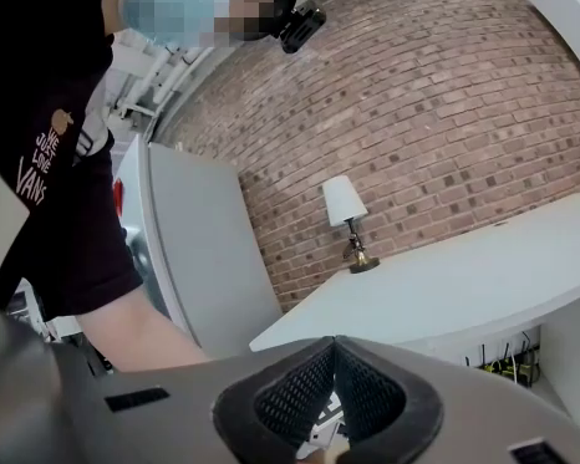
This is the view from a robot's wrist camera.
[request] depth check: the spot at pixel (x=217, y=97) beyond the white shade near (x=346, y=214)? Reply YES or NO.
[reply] YES
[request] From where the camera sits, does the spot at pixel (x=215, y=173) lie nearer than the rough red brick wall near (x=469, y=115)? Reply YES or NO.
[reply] NO
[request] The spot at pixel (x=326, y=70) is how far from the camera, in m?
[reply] It's about 0.848 meters away.
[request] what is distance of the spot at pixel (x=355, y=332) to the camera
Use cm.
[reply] It's roughly 28.3 centimeters from the lens.
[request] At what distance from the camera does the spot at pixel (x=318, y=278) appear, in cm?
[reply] It's 96.5 centimeters away.
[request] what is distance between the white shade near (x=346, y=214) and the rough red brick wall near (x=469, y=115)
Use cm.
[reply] 73.9 centimeters
